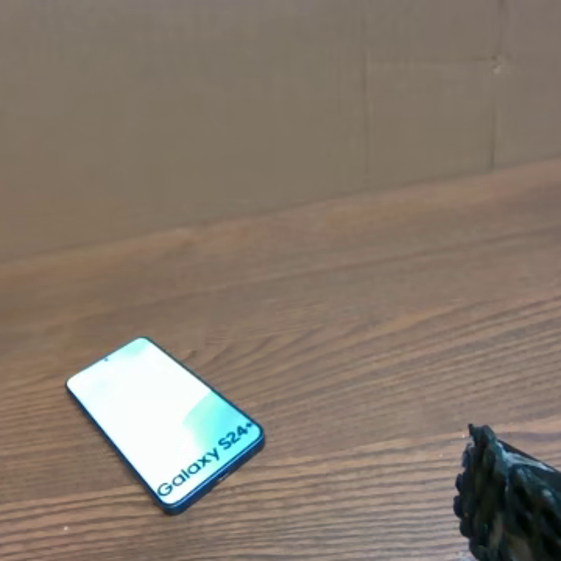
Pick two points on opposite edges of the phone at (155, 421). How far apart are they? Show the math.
Actual size ≈ 7.3 cm
Edges: (117, 451), (205, 383)
Size in the image = √((205 - 117)² + (451 - 383)²) = 111 px
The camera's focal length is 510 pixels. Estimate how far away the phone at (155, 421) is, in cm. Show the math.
Depth = focal length · actual size / size in the image = 510 · 7.3 / 111 = 33.5 cm
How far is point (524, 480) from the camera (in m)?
0.078
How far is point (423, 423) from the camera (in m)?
0.301
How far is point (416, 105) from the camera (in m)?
0.570
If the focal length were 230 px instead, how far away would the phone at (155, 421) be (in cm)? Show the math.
Depth = focal length · actual size / size in the image = 230 · 7.3 / 111 = 15.1 cm
